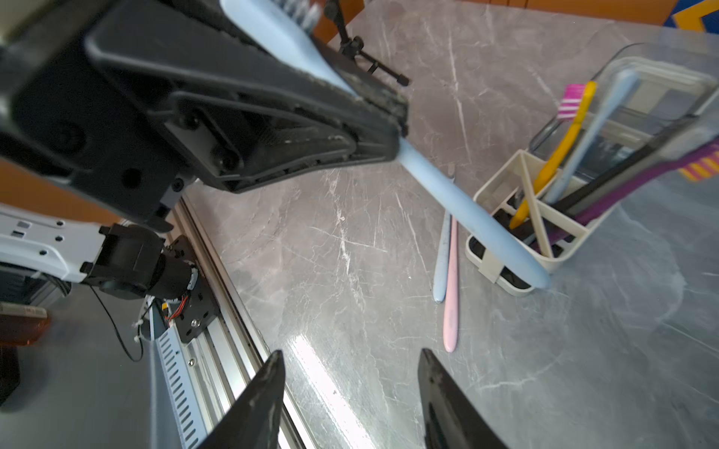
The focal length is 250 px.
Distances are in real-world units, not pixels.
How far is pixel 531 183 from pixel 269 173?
0.23 m

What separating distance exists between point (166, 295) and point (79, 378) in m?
0.24

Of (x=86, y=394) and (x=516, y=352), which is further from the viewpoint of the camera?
(x=86, y=394)

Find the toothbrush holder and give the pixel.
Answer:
[501, 183]

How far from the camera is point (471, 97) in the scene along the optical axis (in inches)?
16.60

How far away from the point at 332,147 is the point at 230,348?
389 millimetres

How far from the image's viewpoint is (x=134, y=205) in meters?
0.09

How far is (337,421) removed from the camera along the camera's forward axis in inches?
11.24

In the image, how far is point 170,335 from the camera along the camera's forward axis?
0.41 metres

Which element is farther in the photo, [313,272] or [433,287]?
[313,272]

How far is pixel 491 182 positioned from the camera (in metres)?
0.23

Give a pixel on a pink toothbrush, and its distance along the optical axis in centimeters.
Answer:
(451, 299), 29.4 centimeters

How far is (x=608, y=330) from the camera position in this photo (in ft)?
0.80

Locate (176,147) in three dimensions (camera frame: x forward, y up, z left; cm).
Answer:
(9.1, 2.4, 6.3)

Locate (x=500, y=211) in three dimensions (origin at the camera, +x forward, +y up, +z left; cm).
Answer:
(30.8, 0.9, -18.2)

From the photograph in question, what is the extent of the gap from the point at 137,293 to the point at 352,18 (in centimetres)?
78.4

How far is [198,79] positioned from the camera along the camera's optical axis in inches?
2.50

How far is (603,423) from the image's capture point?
220mm

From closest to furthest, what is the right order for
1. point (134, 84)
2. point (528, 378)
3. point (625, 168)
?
point (134, 84), point (625, 168), point (528, 378)

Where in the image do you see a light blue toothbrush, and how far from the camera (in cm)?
(467,206), 9.7 cm
